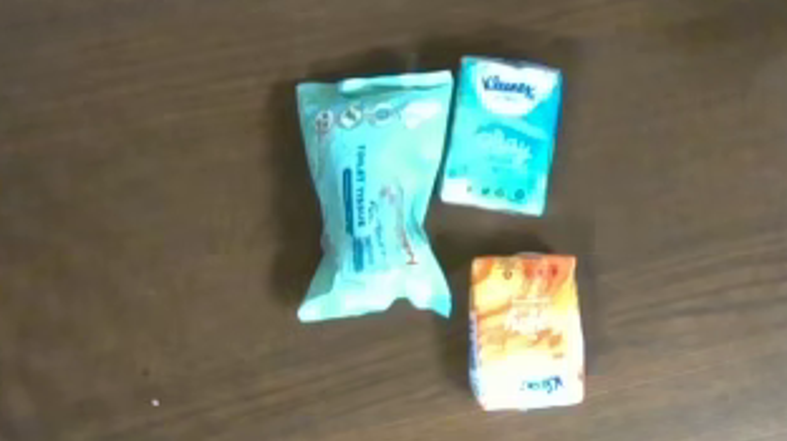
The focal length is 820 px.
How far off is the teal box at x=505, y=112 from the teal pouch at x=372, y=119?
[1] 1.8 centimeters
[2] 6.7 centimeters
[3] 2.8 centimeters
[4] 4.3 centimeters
[2]
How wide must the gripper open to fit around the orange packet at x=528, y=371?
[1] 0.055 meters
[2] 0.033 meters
[1]
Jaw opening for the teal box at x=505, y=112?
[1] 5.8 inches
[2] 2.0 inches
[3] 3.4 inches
[2]
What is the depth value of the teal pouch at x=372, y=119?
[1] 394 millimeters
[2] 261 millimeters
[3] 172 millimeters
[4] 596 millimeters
[1]
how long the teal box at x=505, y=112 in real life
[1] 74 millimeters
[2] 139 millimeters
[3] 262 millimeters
[1]
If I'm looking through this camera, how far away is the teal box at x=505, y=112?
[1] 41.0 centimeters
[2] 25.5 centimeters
[1]
